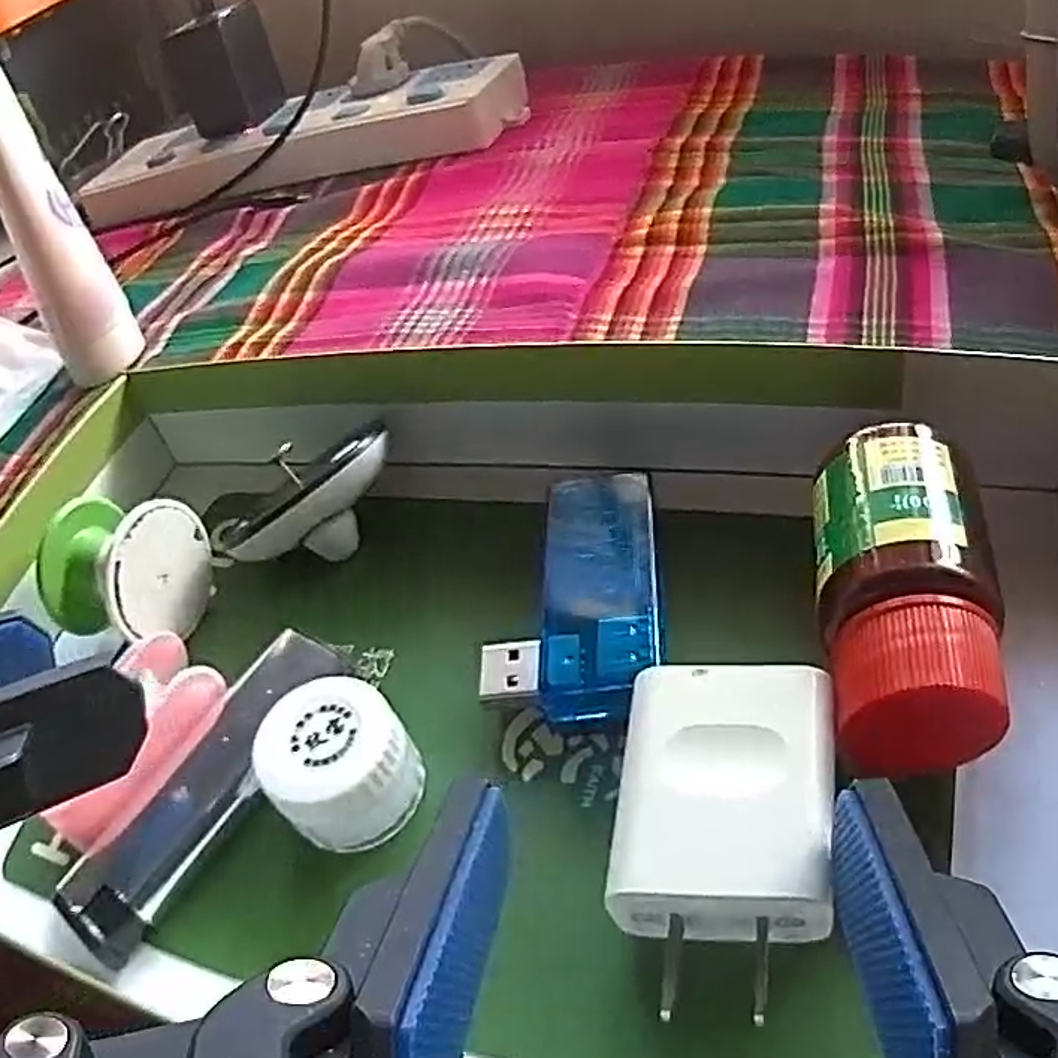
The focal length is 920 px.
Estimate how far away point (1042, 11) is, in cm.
24.1
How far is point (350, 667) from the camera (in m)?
0.180
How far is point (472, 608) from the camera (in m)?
0.189
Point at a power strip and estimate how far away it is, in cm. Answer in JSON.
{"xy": [456, 105], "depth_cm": 36.3}
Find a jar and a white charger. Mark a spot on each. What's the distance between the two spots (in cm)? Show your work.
Jar: pixel (904, 564), depth: about 14.1 cm
White charger: pixel (722, 840), depth: about 12.6 cm
Offset across the image: about 4.9 cm
Depth offset = 14.1 - 12.6 = 1.5 cm
Distance = sqrt(offset across the image^2 + depth offset^2) = sqrt(4.9^2 + 1.5^2) = 5.1 cm
